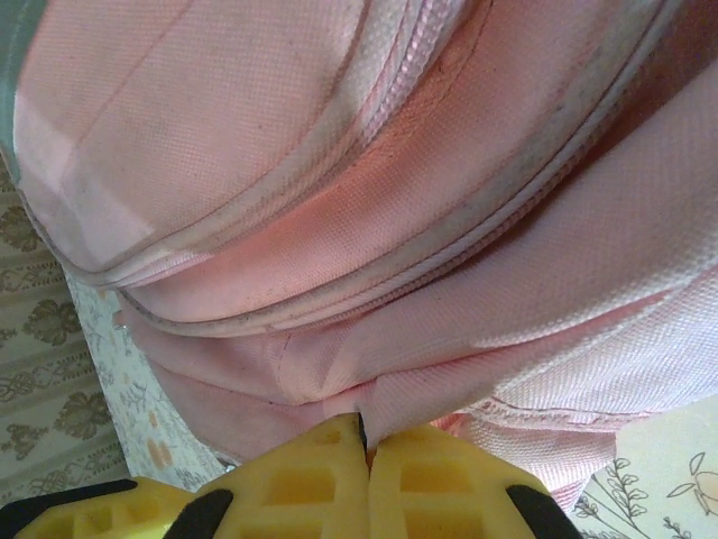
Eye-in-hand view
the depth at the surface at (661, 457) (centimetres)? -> About 13.0 cm.
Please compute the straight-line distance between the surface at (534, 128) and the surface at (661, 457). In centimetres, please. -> About 11.1 cm.
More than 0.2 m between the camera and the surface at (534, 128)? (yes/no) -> No.
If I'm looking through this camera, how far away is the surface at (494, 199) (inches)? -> About 3.6 in.
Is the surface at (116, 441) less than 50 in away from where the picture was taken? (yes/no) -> Yes.
